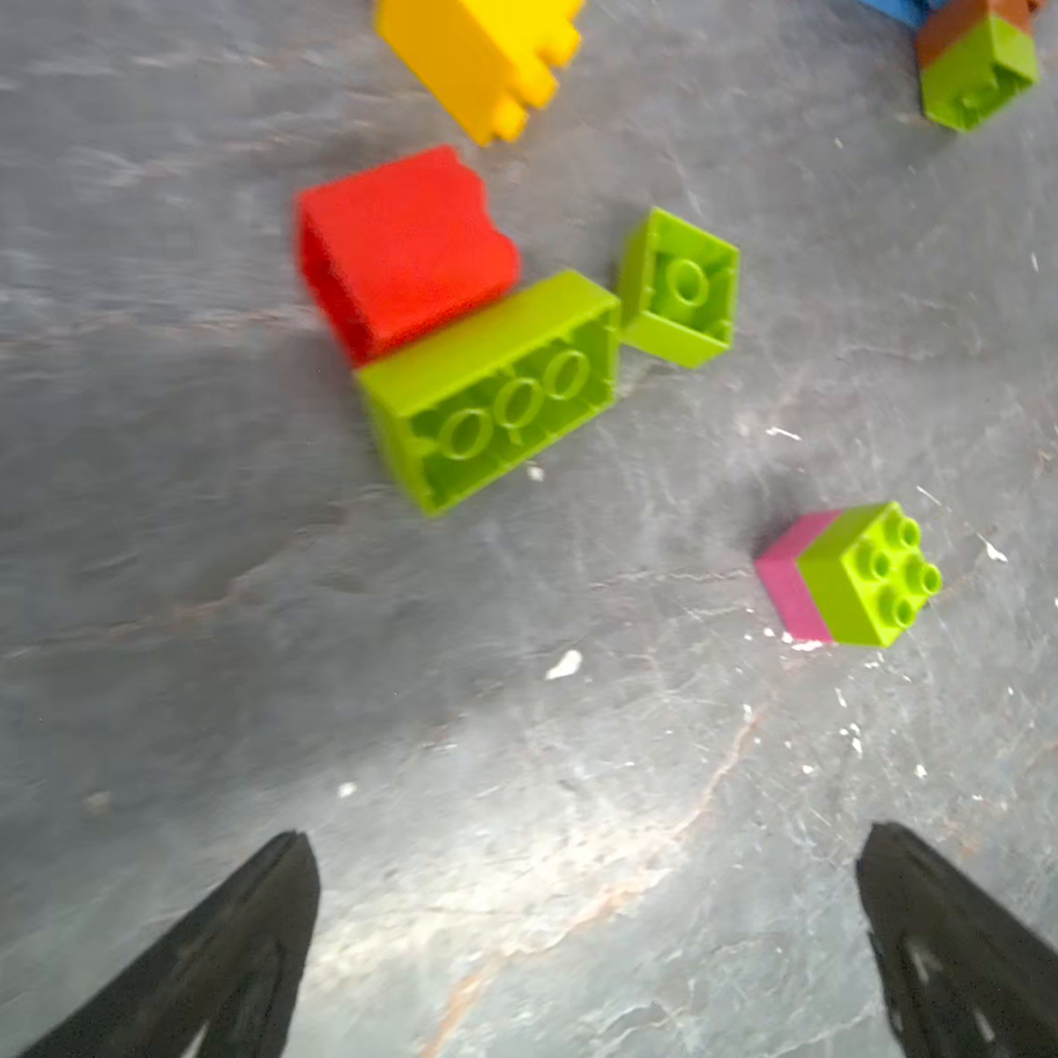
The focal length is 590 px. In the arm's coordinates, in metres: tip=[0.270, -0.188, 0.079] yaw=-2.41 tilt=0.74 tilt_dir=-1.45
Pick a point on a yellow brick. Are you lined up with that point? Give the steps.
Yellow brick: at (486, 53)
Where the gripper would land if lowered vertically: (456, 762)
Offset right in the picture: about -0.006 m (measured parallel to the ground, though from here the point appears right of the landing spot)
Offset up in the picture: about 0.169 m
Picture right, in the arm's axes = (cos(yaw), sin(yaw)) = (cos(-2.41), sin(-2.41)) = (-0.744, -0.668)
Picture up, in the arm's axes = (-sin(yaw), cos(yaw)) = (0.668, -0.744)
Move = offset right * picture right + offset up * picture up = -0.006 * (-0.744, -0.668) + 0.169 * (0.668, -0.744) = (0.117, -0.122) m
New position = tip + move = (0.270, -0.188) + (0.117, -0.122) = (0.387, -0.310) m
Length of the move = sqrt(0.117^2 + (-0.122)^2) = 0.169 m
Lined up (within 0.02 m)? 0.169 >= 0.02, so no
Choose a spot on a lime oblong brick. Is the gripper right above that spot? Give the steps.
Lime oblong brick: at (486, 391)
Where the gripper would land if lowered vertically: (456, 762)
Offset right in the picture: about -0.003 m
Offset up in the picture: about 0.088 m
Picture right, in the arm's axes = (cos(yaw), sin(yaw)) = (cos(-2.41), sin(-2.41)) = (-0.744, -0.668)
Picture up, in the arm's axes = (-sin(yaw), cos(yaw)) = (0.668, -0.744)
Move = offset right * picture right + offset up * picture up = -0.003 * (-0.744, -0.668) + 0.088 * (0.668, -0.744) = (0.061, -0.063) m
New position = tip + move = (0.270, -0.188) + (0.061, -0.063) = (0.331, -0.251) m
Length of the move = sqrt(0.061^2 + (-0.063)^2) = 0.088 m
Lined up (within 0.02 m)? 0.088 >= 0.02, so no
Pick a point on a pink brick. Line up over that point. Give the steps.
Pink brick: at (779, 563)
Where the gripper would land if lowered vertically: (456, 762)
Offset right in the picture: about 0.105 m
Offset up in the picture: about 0.052 m
Picture right, in the arm's axes = (cos(yaw), sin(yaw)) = (cos(-2.41), sin(-2.41)) = (-0.744, -0.668)
Picture up, in the arm's axes = (-sin(yaw), cos(yaw)) = (0.668, -0.744)
Move = offset right * picture right + offset up * picture up = 0.105 * (-0.744, -0.668) + 0.052 * (0.668, -0.744) = (-0.043, -0.109) m
New position = tip + move = (0.270, -0.188) + (-0.043, -0.109) = (0.227, -0.297) m
Length of the move = sqrt((-0.043)^2 + (-0.109)^2) = 0.117 m
Lined up before moving (within 0.02 m)? 0.117 >= 0.02, so no
